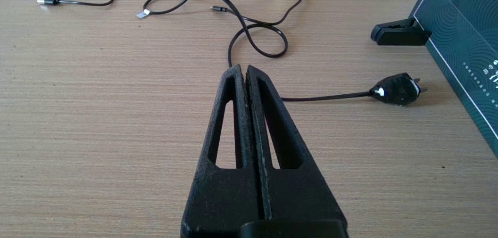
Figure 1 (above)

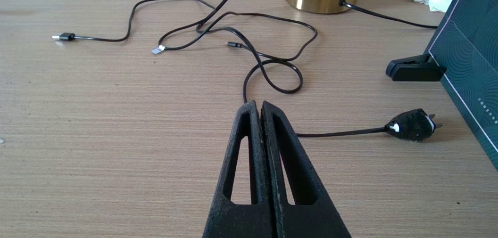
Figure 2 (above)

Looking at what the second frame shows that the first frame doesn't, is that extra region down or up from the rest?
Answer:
up
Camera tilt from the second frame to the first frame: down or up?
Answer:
down
